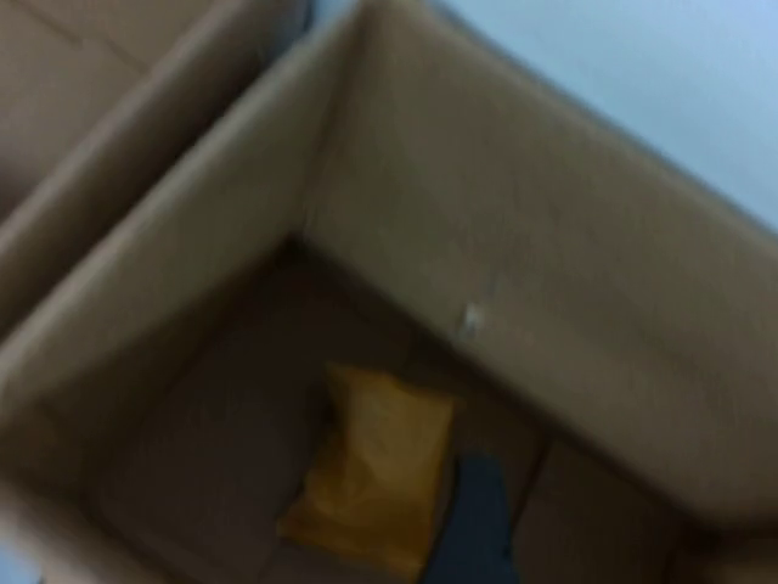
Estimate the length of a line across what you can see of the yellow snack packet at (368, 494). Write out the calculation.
True size ≈ 8.4 cm
Opposite edges: (347, 560), (404, 384)
Size in pixels = √((404 - 347)² + (560 - 384)²) = 185 px
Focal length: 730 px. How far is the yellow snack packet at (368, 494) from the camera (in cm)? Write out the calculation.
Depth = focal length · true size / size in pixels = 730 · 8.4 / 185 = 33.1 cm
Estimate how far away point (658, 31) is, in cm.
22.3
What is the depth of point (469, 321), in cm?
35.7
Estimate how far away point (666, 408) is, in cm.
32.2
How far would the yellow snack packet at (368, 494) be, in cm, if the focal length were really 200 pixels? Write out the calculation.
Depth = focal length · true size / size in pixels = 200 · 8.4 / 185 = 9.1 cm
